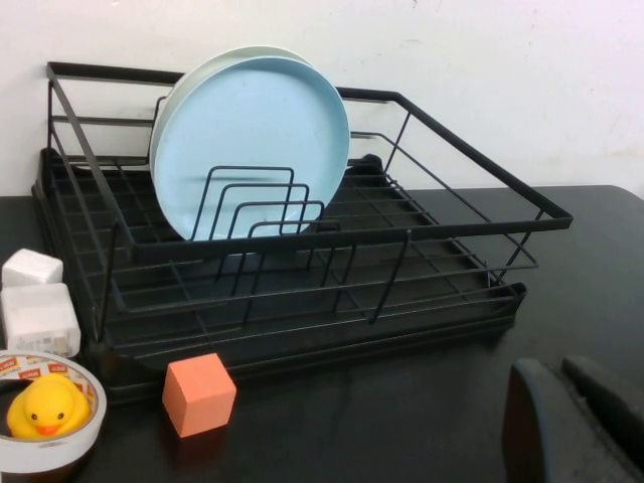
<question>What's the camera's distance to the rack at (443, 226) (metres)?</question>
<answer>0.475 m</answer>
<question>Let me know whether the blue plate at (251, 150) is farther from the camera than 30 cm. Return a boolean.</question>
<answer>true</answer>
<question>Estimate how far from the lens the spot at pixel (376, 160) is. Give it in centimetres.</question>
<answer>82.6 cm</answer>
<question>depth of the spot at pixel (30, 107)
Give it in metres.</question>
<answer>0.584 m</answer>
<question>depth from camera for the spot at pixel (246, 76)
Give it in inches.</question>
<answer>21.0 in</answer>
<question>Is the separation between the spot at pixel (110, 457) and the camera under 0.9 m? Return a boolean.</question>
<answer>true</answer>
